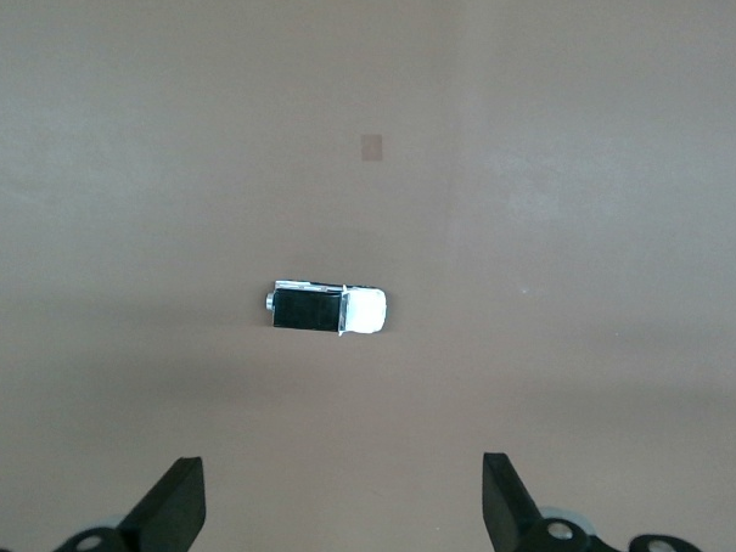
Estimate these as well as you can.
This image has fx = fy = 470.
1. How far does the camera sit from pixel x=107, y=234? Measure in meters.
0.539 m
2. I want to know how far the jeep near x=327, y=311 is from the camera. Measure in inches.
20.0 in
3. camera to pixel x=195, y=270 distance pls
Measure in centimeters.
54.7 cm
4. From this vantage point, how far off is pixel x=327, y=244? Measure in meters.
0.549 m
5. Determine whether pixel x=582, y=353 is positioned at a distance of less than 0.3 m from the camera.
Nope
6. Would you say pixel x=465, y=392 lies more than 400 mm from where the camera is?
Yep
